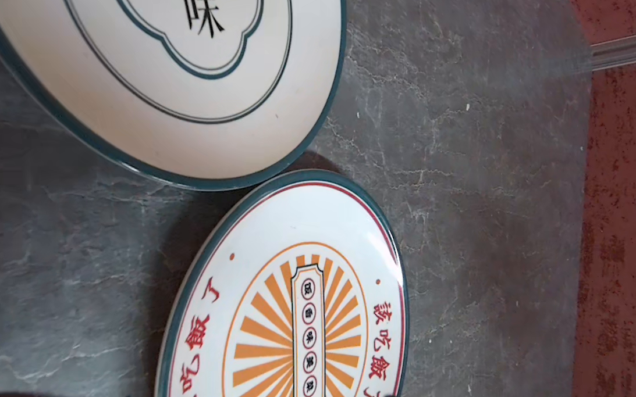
1. How much further from the camera does the surface at (562,175) appear to be than the surface at (164,313)? Measure in millimetres. Use a full sentence.
The camera's distance to the surface at (562,175) is greater than its distance to the surface at (164,313) by 467 mm.
2. camera to the surface at (333,230) distance pls
Measure in millimetres. Use a full sentence.
The surface at (333,230) appears at a camera distance of 234 mm.
3. Is the camera closer to the surface at (613,382) than to the surface at (332,353)? (yes/no)
no
4. Checking: how far is the surface at (266,35) from my camera right now? Measure in millimetres. Use a full sentence.
Seen from the camera, the surface at (266,35) lies at a depth of 198 mm.
5. How far into the scene is the surface at (522,253), counting from the camera? Measure in millimetres. Use a full sentence.
The distance from the camera to the surface at (522,253) is 506 mm.
6. How far is it from the surface at (562,175) over to the surface at (266,35)? Measure in millimetres. Use a full sentence.
The actual distance between the surface at (562,175) and the surface at (266,35) is close to 573 mm.
